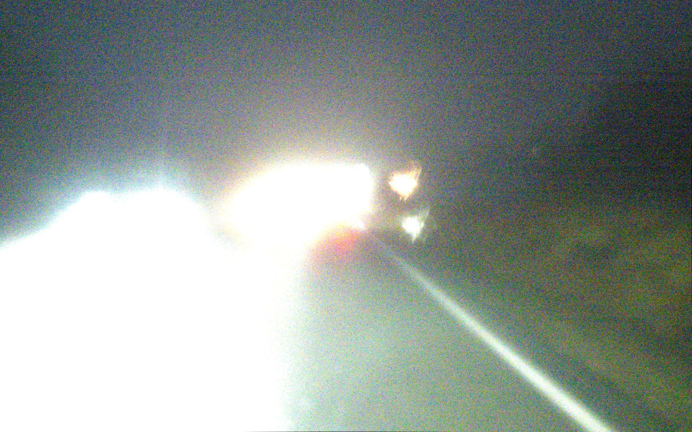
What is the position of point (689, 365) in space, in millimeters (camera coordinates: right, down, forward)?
(3466, 1537, 12374)

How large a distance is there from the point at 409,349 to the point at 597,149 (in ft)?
76.1

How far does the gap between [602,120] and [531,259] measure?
470cm

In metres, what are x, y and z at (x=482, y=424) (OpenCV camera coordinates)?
(0.93, 1.43, 8.34)

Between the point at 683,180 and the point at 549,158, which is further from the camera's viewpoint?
the point at 549,158

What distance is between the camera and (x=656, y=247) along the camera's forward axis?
23.5 m

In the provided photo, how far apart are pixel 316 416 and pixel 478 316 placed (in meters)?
7.80

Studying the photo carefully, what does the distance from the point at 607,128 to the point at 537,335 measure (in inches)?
805

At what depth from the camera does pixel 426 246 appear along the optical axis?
43.6 m

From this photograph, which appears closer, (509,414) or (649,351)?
(509,414)

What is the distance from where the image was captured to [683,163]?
2584 cm

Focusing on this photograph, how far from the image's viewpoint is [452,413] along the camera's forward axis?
8767 mm

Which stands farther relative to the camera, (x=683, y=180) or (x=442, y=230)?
(x=442, y=230)

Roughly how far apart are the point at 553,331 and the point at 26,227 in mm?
27468

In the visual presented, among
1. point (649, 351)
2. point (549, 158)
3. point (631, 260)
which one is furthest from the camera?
point (549, 158)

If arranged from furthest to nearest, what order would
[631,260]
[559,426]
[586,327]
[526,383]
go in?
[631,260] > [586,327] > [526,383] > [559,426]

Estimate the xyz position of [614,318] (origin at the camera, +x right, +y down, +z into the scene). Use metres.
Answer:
(3.95, 1.55, 18.03)

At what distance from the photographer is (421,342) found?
1317 cm

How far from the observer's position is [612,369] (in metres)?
11.4

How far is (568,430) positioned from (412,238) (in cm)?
3546

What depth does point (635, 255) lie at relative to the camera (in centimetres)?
2440

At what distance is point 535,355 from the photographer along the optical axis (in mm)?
11510

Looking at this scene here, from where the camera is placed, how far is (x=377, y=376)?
10734 mm
